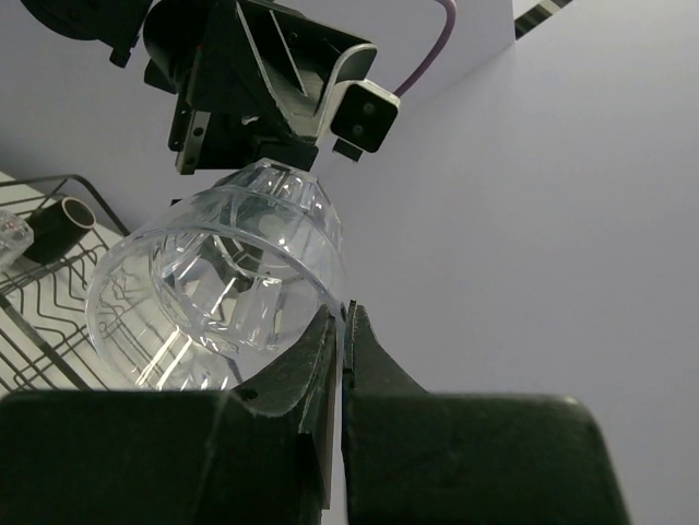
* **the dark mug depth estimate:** 54.6 cm
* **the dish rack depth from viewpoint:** 59.8 cm
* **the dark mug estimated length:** 9.7 cm
